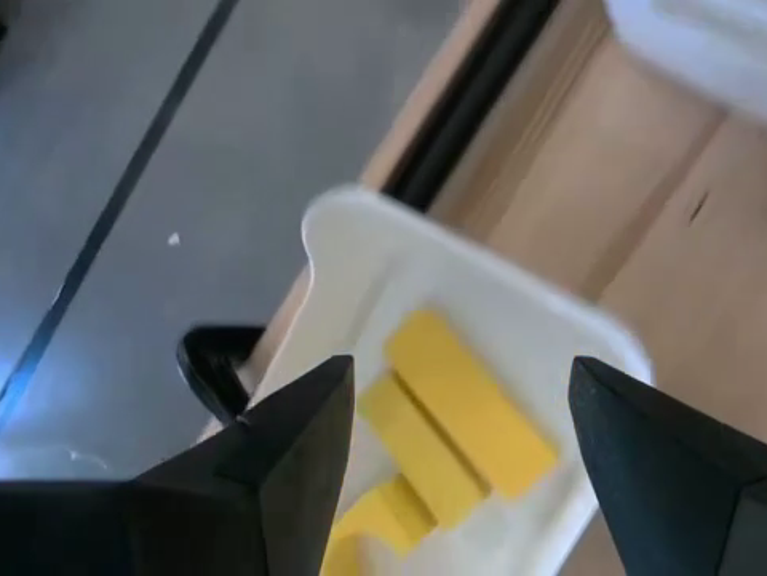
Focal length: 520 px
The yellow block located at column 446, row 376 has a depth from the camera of 239 mm.
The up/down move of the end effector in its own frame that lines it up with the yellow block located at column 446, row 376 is 63 mm down.
